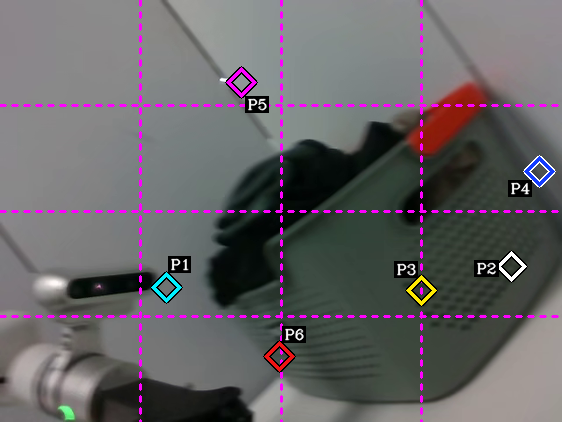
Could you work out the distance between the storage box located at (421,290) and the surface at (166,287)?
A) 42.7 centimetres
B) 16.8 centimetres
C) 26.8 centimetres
A
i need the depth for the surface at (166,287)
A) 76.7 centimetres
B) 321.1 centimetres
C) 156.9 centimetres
A
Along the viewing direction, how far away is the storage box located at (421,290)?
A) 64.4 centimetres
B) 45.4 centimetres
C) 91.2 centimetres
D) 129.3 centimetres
B
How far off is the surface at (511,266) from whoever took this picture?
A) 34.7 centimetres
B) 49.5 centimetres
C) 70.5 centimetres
B
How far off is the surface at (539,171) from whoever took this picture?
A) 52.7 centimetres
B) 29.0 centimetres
A
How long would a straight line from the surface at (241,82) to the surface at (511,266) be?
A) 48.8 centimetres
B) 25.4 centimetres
A
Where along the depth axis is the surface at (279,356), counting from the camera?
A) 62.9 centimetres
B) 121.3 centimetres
A
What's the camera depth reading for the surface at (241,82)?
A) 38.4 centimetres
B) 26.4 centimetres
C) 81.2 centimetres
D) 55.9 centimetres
C
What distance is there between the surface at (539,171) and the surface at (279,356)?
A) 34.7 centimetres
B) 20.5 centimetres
A
